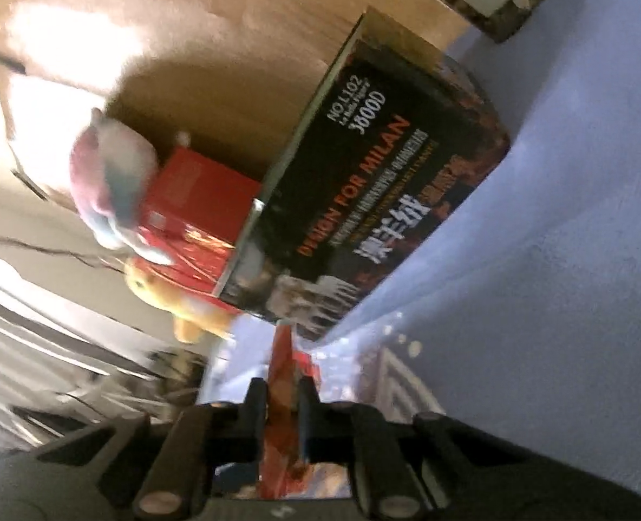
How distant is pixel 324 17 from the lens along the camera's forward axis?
1.067 ft

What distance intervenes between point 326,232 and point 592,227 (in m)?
0.14

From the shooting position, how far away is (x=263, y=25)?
0.34 meters

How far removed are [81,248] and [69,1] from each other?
24.42 inches

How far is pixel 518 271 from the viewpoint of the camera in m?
0.13

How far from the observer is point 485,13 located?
0.20 meters

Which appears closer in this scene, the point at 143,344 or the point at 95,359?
the point at 143,344

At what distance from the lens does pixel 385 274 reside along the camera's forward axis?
0.23 m

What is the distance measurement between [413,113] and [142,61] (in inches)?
14.57

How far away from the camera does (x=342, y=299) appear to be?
255mm

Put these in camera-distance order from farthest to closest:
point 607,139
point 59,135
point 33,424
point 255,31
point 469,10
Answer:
1. point 33,424
2. point 59,135
3. point 255,31
4. point 469,10
5. point 607,139

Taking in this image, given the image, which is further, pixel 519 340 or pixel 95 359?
pixel 95 359

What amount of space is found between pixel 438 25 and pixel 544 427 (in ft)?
1.09

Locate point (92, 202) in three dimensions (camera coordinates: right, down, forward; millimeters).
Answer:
(-266, -73, 417)

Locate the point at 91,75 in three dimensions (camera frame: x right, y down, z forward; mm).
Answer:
(-281, -242, 412)

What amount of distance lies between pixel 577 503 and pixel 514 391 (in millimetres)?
63

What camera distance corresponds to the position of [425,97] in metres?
0.16

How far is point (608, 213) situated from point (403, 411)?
0.11 meters

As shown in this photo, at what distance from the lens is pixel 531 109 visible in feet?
0.52

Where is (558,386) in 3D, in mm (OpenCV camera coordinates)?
(67, 33, 94)

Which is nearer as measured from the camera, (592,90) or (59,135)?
(592,90)

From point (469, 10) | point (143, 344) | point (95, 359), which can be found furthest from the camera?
point (95, 359)

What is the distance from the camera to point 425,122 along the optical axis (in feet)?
0.54
